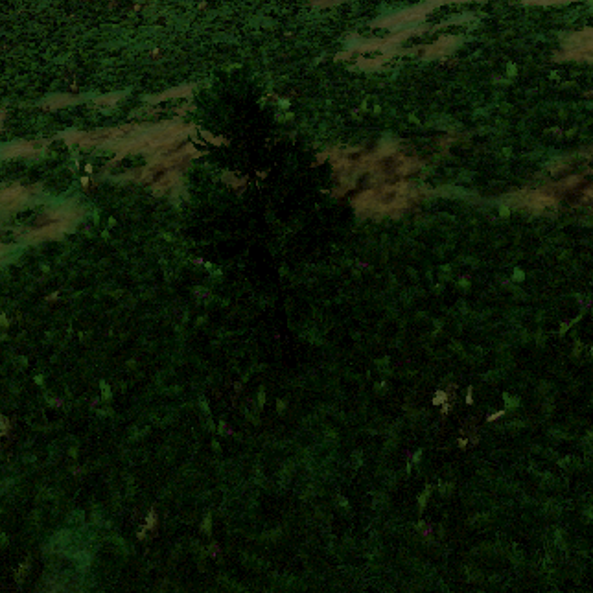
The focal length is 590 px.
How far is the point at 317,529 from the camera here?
5.63m

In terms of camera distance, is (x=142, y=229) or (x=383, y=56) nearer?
(x=142, y=229)

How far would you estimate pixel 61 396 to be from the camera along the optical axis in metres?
7.06

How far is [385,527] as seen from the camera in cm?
554

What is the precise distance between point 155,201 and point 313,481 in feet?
21.6

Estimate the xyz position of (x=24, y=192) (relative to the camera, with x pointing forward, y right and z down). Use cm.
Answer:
(1189, -591, -226)

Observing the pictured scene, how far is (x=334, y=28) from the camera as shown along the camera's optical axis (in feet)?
60.8

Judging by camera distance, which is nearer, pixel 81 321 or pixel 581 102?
pixel 81 321

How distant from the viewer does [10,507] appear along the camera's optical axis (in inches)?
238

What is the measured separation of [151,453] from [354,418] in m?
2.20

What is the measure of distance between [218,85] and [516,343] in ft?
14.2

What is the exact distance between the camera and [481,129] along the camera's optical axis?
11.3 meters

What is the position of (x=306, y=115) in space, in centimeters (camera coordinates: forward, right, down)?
(1305, 17, -412)

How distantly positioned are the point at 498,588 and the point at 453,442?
132cm

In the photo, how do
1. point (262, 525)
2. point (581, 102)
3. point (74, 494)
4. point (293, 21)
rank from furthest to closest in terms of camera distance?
point (293, 21) > point (581, 102) > point (74, 494) > point (262, 525)

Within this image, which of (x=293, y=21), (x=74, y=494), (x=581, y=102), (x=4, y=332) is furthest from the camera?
(x=293, y=21)

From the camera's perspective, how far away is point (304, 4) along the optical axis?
2012 centimetres

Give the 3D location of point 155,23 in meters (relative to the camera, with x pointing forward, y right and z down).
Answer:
(19.73, -5.08, -9.85)

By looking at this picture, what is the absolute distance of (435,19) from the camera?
658 inches

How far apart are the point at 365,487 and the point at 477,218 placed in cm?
490

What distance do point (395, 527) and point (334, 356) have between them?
225cm

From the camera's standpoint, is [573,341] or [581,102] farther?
[581,102]

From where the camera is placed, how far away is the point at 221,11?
2024cm
